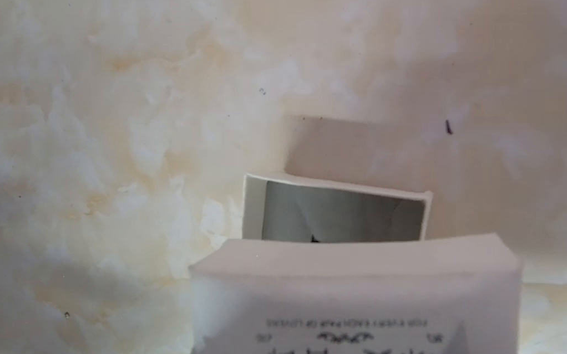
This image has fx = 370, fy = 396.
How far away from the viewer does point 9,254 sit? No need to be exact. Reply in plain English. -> That's 26 cm.
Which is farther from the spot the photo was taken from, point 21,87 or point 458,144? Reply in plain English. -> Probably point 21,87.
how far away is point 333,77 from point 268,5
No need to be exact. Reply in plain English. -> It comes to 5 cm.
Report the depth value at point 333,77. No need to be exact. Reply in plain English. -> Approximately 17 cm.
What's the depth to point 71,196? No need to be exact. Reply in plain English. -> The depth is 24 cm.
